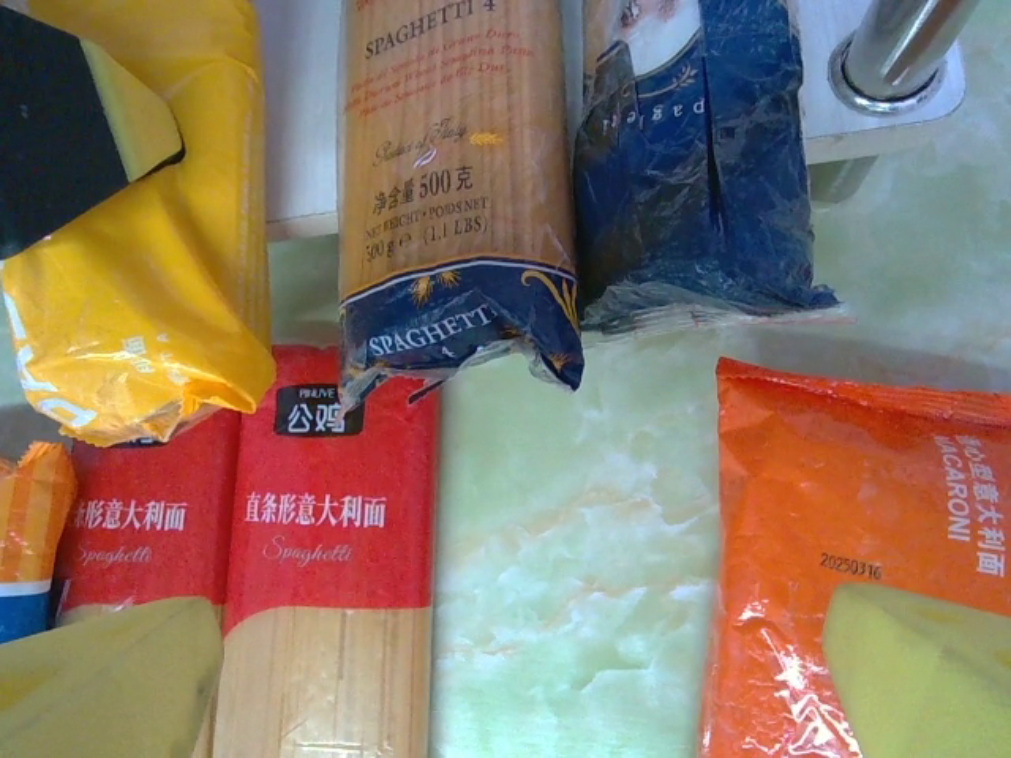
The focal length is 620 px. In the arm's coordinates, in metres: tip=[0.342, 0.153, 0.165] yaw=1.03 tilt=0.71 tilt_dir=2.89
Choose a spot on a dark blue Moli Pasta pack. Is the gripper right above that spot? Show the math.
Dark blue Moli Pasta pack: at (692, 201)
Where the gripper would land: (615, 563)
Offset right in the picture ≈ 0.034 m
Offset up in the picture ≈ 0.091 m
Picture right, in the arm's axes = (cos(yaw), sin(yaw)) = (cos(1.03), sin(1.03)) = (0.515, 0.857)
Picture up, in the arm's axes = (-sin(yaw), cos(yaw)) = (-0.857, 0.515)
Move = offset right · picture right + offset up · picture up = 0.034 · (0.515, 0.857) + 0.091 · (-0.857, 0.515) = (-0.060, 0.076) m
New position = tip + move = (0.342, 0.153) + (-0.060, 0.076) = (0.282, 0.229) m
Distance to move = √((-0.060)² + 0.076²) = 0.097 m
Lined up (within 0.02 m)? 0.097 ≥ 0.02, so no
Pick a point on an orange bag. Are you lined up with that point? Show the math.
Orange bag: at (855, 482)
Where the gripper would land: (615, 563)
Offset right in the picture ≈ 0.078 m
Offset up in the picture ≈ 0.024 m
Picture right, in the arm's axes = (cos(yaw), sin(yaw)) = (cos(1.03), sin(1.03)) = (0.515, 0.857)
Picture up, in the arm's axes = (-sin(yaw), cos(yaw)) = (-0.857, 0.515)
Move = offset right · picture right + offset up · picture up = 0.078 · (0.515, 0.857) + 0.024 · (-0.857, 0.515) = (0.020, 0.079) m
New position = tip + move = (0.342, 0.153) + (0.020, 0.079) = (0.362, 0.232) m
Distance to move = √(0.020² + 0.079²) = 0.081 m
Lined up (within 0.02 m)? 0.081 ≥ 0.02, so no
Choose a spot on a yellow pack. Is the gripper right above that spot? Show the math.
Yellow pack: at (138, 308)
Where the gripper would land: (615, 563)
Offset right in the picture ≈ -0.121 m
Offset up in the picture ≈ 0.078 m
Picture right, in the arm's axes = (cos(yaw), sin(yaw)) = (cos(1.03), sin(1.03)) = (0.515, 0.857)
Picture up, in the arm's axes = (-sin(yaw), cos(yaw)) = (-0.857, 0.515)
Move = offset right · picture right + offset up · picture up = -0.121 · (0.515, 0.857) + 0.078 · (-0.857, 0.515) = (-0.129, -0.064) m
New position = tip + move = (0.342, 0.153) + (-0.129, -0.064) = (0.213, 0.089) m
Distance to move = √((-0.129)² + (-0.064)²) = 0.144 m
Lined up (within 0.02 m)? 0.144 ≥ 0.02, so no
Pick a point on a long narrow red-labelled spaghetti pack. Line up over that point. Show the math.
Long narrow red-labelled spaghetti pack: at (327, 607)
Where the gripper would land: (615, 563)
Offset right in the picture ≈ -0.105 m
Offset up in the picture ≈ -0.014 m
Picture right, in the arm's axes = (cos(yaw), sin(yaw)) = (cos(1.03), sin(1.03)) = (0.515, 0.857)
Picture up, in the arm's axes = (-sin(yaw), cos(yaw)) = (-0.857, 0.515)
Move = offset right · picture right + offset up · picture up = -0.105 · (0.515, 0.857) + (-0.014) · (-0.857, 0.515) = (-0.042, -0.097) m
New position = tip + move = (0.342, 0.153) + (-0.042, -0.097) = (0.300, 0.056) m
Distance to move = √((-0.042)² + (-0.097)²) = 0.106 m
Lined up to begin with (within 0.02 m)? 0.106 ≥ 0.02, so no
